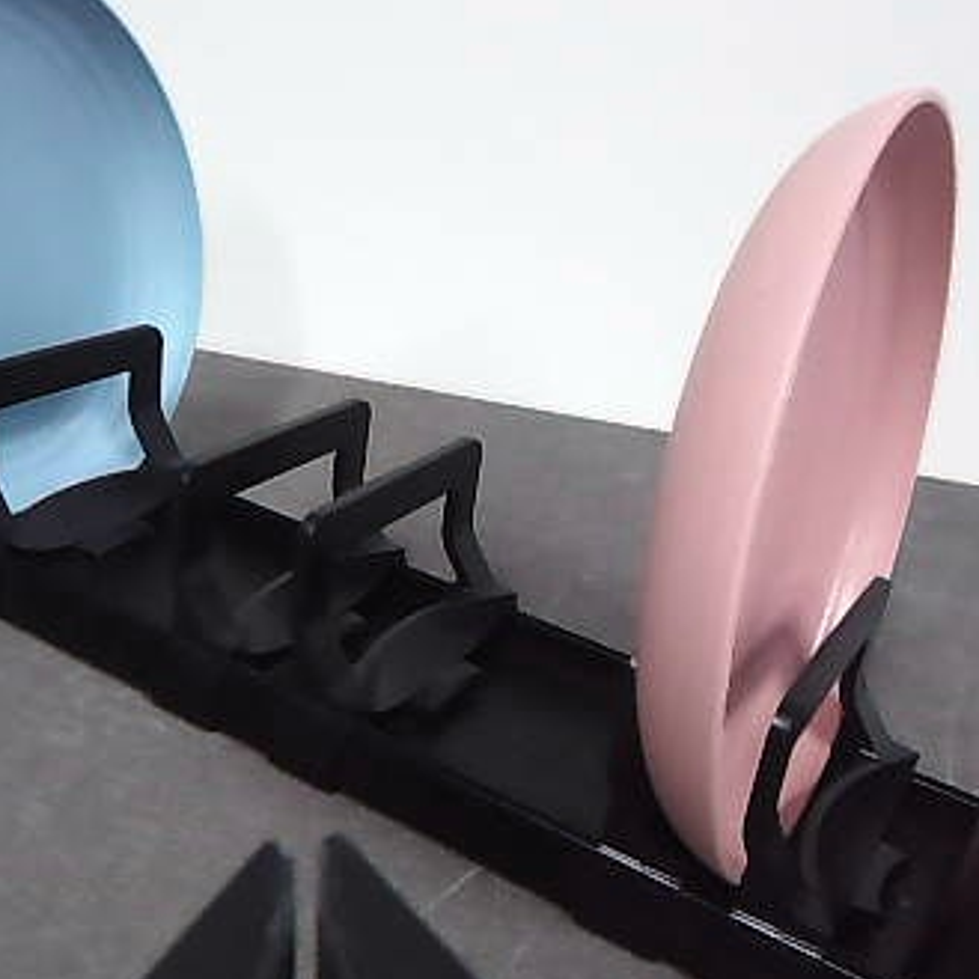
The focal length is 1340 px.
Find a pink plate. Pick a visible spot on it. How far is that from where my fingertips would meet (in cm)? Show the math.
Where the fingertips would meet: pixel (308, 886), depth ~ 12.3 cm
Pink plate: pixel (864, 313), depth ~ 39.1 cm
Ahead = object depth - fingertip depth = 39.1 - 12.3 = 26.8 cm
Right of the fingertips ~ 16.4 cm
Down from the fingertips ~ -10.2 cm
Total distance = sqrt(ahead**2 + right**2 + down**2) = sqrt(26.8**2 + 16.4**2 + (-10.2)**2) = 33.0 cm
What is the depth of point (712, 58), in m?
0.643
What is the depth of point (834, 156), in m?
0.289
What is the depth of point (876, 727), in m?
0.414
